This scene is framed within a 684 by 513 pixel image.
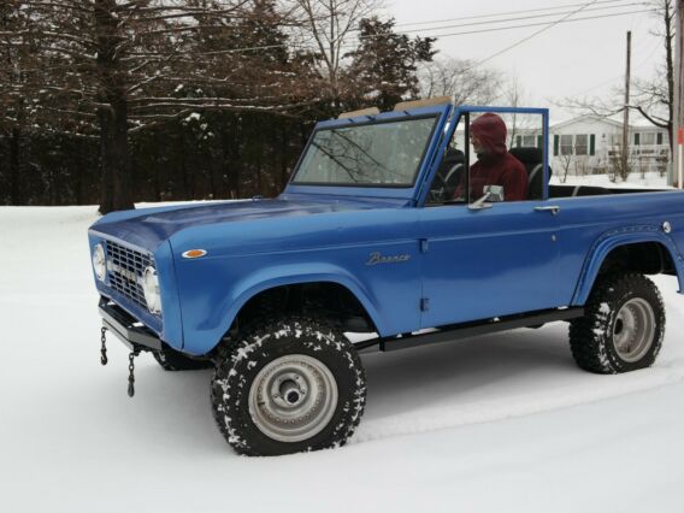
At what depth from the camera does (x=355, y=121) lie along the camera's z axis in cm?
492

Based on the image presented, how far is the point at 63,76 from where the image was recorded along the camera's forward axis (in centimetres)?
1427

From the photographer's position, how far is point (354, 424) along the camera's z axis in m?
3.75

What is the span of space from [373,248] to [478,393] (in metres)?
1.50

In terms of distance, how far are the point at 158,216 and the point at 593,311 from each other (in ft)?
10.2

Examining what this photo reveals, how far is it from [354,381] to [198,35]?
13.1 m

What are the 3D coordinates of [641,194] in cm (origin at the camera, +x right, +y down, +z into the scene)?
(220, -46, 500)

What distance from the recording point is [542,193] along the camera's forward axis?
458cm

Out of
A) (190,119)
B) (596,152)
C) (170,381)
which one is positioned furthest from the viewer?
(596,152)

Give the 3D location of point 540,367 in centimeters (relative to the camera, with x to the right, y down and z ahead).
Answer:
(150, 85, 516)

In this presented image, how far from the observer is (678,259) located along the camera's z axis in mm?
5107

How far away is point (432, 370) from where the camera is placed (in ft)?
17.0

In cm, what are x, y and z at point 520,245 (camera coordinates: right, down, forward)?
(113, -7, 428)

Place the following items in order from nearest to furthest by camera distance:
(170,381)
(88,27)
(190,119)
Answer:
(170,381) → (88,27) → (190,119)

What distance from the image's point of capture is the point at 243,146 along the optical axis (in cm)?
3432

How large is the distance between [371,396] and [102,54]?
12.3m

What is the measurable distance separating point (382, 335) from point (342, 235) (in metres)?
0.63

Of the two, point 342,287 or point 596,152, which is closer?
point 342,287

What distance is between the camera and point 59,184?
35.4 meters

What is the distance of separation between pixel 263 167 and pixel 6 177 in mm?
12938

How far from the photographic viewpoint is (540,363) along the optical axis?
5297mm

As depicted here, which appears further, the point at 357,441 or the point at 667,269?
the point at 667,269
